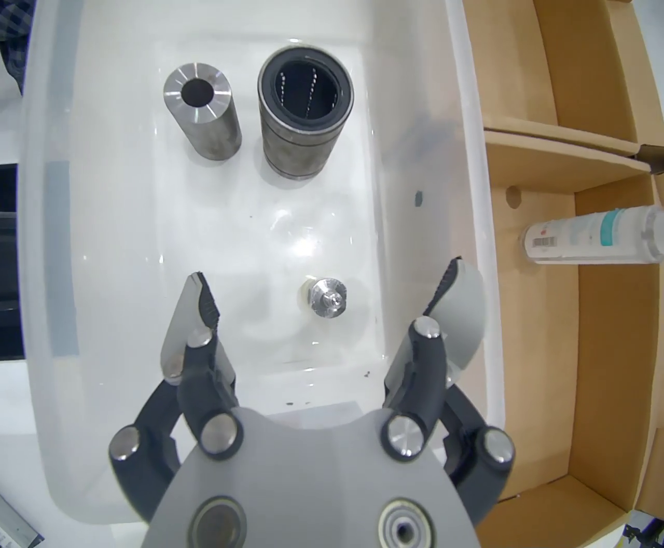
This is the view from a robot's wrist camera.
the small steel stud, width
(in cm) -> 2.6 centimetres.
